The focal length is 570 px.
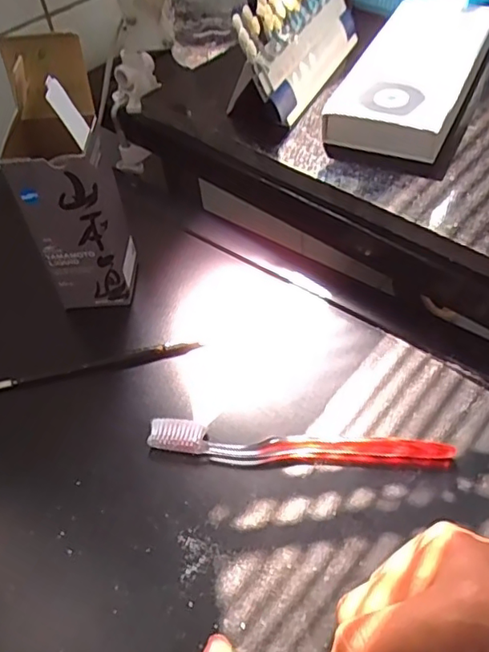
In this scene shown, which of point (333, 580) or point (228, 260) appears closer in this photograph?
point (333, 580)

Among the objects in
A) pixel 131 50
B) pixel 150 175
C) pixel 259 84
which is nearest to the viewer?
pixel 259 84

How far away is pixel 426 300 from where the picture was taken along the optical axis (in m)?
0.417

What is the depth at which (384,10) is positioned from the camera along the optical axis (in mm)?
594

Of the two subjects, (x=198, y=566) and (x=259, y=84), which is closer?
(x=198, y=566)

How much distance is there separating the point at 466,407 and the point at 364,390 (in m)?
0.066

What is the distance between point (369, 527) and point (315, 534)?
0.103ft

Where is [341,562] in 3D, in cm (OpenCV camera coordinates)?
(5.4, 13.2, 32.2)

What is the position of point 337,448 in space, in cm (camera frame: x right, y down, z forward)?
(5.8, 7.7, 35.9)

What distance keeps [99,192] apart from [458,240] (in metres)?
0.240

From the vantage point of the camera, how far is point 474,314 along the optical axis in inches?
15.56

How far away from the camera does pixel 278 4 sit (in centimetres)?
45.6

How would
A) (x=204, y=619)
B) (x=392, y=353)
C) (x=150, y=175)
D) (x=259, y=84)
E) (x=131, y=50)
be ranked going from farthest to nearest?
(x=150, y=175) → (x=131, y=50) → (x=259, y=84) → (x=392, y=353) → (x=204, y=619)

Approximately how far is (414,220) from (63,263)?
0.252 metres

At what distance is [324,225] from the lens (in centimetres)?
44.6

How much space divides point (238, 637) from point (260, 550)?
4.6 cm

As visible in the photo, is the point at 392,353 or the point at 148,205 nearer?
the point at 392,353

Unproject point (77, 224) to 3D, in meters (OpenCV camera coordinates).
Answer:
(-0.116, -0.070, 0.395)

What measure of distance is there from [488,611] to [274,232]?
1.085ft

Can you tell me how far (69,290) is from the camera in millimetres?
442

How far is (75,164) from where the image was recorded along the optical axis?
360 mm

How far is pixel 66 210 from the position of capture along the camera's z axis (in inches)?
15.13

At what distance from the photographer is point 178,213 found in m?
0.533
